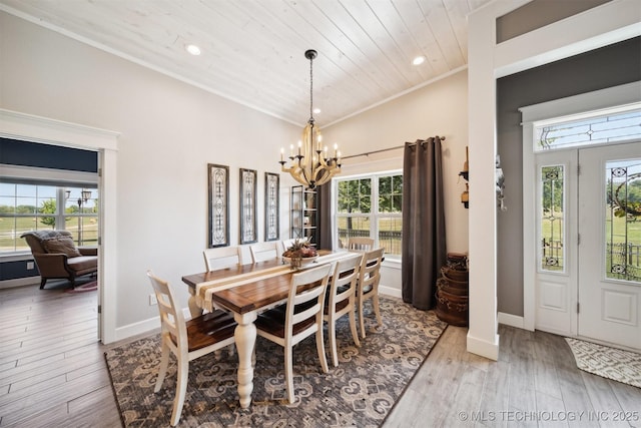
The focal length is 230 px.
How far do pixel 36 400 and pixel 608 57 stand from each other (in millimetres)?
5572

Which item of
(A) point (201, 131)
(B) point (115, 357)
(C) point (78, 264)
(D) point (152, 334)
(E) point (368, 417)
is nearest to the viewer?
(E) point (368, 417)

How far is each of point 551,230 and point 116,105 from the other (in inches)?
194

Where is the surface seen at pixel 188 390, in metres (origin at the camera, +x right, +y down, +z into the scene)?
(-0.99, 1.32, 1.73)

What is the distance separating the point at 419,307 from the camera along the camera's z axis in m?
3.15

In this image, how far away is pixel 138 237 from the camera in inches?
103

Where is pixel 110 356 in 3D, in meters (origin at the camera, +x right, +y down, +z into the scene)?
(-2.00, 1.35, 2.19)

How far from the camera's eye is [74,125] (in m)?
2.22

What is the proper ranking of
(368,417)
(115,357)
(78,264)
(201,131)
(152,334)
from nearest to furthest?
(368,417), (115,357), (152,334), (201,131), (78,264)

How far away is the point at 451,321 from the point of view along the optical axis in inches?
108

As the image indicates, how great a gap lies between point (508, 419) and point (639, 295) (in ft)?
6.27

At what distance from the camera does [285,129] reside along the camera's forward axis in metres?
4.22

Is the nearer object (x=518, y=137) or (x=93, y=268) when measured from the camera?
(x=518, y=137)

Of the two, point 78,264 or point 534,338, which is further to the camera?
point 78,264

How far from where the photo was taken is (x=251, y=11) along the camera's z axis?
1.98m

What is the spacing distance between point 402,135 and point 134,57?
3.50 meters

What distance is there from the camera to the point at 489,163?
82.2 inches

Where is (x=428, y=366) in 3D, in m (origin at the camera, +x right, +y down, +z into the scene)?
(0.94, 1.33, 2.01)

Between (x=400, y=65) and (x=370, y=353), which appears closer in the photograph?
(x=370, y=353)

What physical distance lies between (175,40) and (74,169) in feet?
15.0

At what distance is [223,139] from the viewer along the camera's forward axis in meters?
3.35

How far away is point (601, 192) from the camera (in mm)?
2270

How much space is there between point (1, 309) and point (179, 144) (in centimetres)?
346
